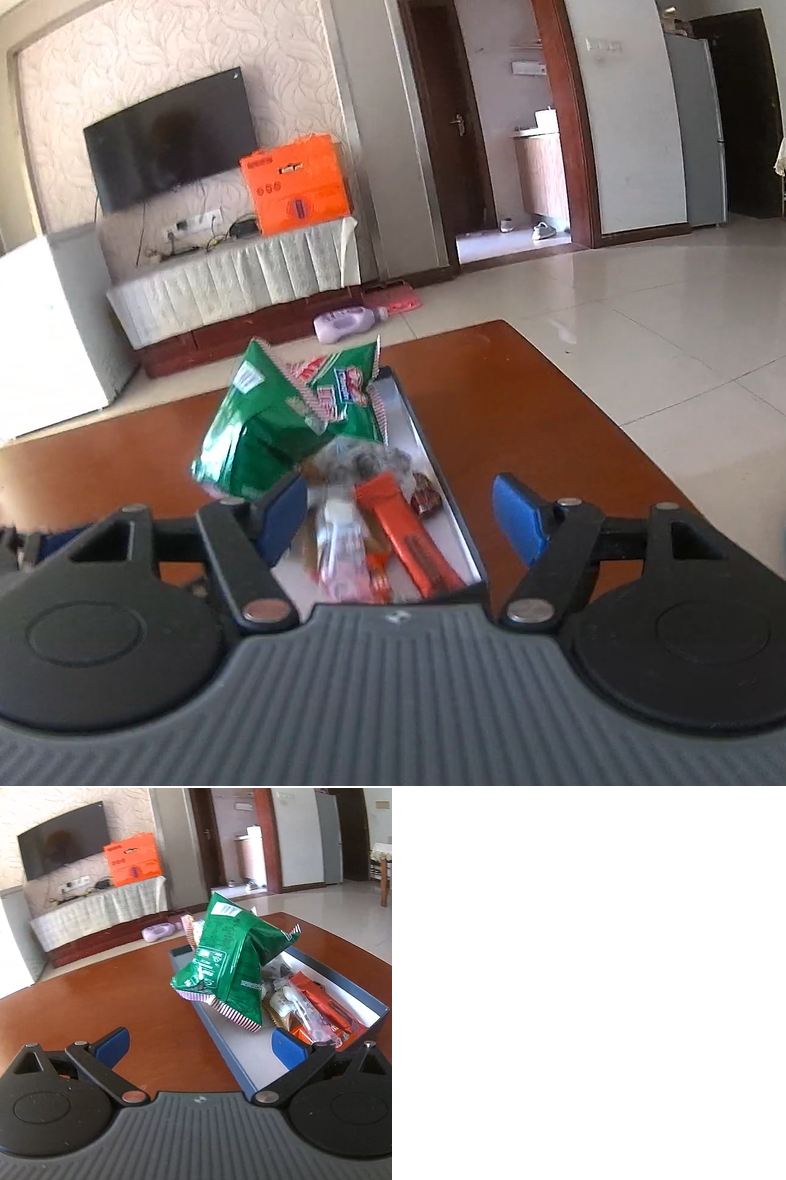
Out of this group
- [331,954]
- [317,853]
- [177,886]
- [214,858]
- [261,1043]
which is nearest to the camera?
[261,1043]

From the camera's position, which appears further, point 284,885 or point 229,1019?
point 284,885

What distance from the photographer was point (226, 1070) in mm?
223

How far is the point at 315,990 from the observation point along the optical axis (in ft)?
0.833

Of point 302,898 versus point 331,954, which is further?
point 302,898

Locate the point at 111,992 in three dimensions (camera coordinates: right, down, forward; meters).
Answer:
(-0.150, 0.015, 0.381)

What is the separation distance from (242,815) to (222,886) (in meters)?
1.385

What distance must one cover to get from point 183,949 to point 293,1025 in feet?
0.742

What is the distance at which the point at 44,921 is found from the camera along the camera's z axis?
5.085 ft

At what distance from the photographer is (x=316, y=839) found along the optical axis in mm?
2326

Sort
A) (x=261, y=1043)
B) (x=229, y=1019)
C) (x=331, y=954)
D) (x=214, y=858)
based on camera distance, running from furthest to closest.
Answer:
(x=214, y=858) → (x=331, y=954) → (x=229, y=1019) → (x=261, y=1043)

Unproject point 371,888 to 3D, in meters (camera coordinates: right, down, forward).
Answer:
(2.771, -1.484, 2.515)

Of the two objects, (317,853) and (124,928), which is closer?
(124,928)

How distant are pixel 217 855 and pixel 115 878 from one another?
231.3cm

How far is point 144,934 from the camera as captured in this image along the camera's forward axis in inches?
71.24

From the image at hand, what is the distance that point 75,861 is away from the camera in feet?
5.492

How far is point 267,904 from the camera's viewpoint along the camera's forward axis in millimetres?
2246

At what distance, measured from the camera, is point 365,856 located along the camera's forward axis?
2.790 meters

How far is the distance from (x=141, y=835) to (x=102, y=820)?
60.6 centimetres

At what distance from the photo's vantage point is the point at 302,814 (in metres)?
2.086

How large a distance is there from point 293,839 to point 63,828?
2653mm

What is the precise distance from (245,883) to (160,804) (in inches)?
86.46

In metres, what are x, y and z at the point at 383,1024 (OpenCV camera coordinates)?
(0.237, 0.055, 0.208)
